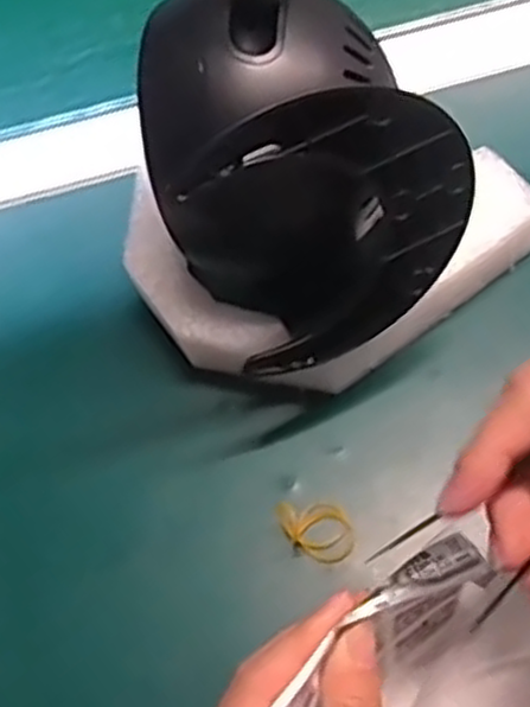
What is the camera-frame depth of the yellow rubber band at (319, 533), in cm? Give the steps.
Edges: (279, 528), (353, 528)
Physical size across the line of sight ~ 3.1 cm
Size in pixels = 353 - 279 = 74 px
Focal length ~ 870 px
Depth = focal length * physical size / size in pixels = 870 * 3.1 / 74 = 36.4 cm
